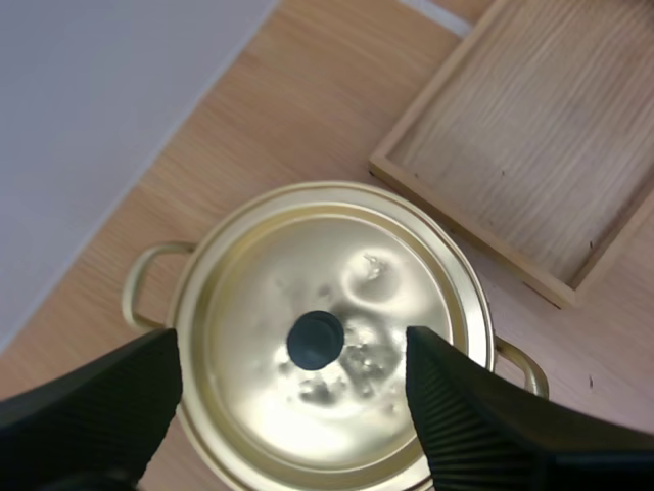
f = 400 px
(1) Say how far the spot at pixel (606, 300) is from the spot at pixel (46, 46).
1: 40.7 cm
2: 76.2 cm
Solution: 1: 40.7 cm
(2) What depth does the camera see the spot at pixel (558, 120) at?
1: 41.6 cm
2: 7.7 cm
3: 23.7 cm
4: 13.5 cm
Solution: 3: 23.7 cm
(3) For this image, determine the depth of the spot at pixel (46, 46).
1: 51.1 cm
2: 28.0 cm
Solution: 2: 28.0 cm
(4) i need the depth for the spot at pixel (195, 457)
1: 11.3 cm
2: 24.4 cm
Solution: 2: 24.4 cm
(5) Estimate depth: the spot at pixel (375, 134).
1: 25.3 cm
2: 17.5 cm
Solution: 1: 25.3 cm
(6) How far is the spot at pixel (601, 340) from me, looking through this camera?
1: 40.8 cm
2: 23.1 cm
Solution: 2: 23.1 cm
